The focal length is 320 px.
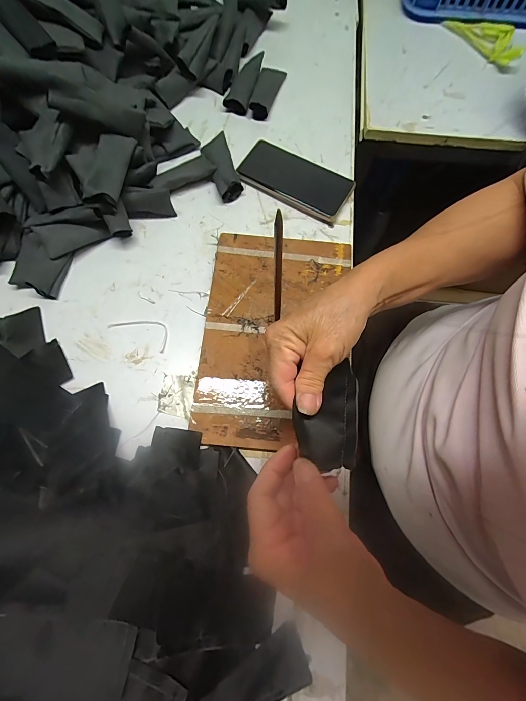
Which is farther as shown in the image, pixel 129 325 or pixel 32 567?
pixel 129 325

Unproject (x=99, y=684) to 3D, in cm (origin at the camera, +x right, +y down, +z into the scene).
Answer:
(-13.2, 26.8, 25.9)

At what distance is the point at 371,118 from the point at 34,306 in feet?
1.830

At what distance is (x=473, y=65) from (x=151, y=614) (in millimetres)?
863

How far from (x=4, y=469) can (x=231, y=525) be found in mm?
231

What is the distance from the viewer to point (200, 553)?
0.308 meters

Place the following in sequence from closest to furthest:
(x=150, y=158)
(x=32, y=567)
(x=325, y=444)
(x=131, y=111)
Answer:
(x=325, y=444) → (x=32, y=567) → (x=131, y=111) → (x=150, y=158)

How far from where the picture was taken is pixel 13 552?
0.283 meters

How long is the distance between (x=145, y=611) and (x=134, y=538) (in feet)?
0.188

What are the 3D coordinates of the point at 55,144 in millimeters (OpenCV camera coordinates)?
(-244, -242, 378)

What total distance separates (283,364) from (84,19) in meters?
0.552

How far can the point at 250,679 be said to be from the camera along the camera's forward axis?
29.3 centimetres

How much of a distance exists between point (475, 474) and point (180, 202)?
470 mm

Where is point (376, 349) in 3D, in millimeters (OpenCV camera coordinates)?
(154, -1, 440)

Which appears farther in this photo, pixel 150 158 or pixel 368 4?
pixel 368 4

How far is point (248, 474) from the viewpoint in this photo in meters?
0.345

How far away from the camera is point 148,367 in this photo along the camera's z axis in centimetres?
39.1

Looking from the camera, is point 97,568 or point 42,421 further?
point 42,421

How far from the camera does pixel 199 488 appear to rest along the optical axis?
1.109ft

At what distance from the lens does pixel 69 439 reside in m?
0.339

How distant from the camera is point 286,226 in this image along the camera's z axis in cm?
44.6

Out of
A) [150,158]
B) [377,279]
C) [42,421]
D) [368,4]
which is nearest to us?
[377,279]

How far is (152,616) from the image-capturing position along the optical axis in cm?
27.5
